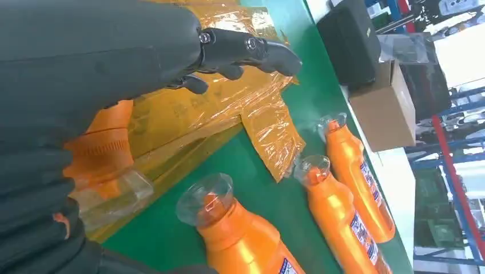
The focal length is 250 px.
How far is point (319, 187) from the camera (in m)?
0.407
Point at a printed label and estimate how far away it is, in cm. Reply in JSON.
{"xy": [359, 232], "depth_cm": 40.6}
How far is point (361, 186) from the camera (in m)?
0.490
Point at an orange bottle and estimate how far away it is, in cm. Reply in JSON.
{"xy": [344, 145], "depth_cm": 50.1}
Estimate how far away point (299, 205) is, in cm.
42.7
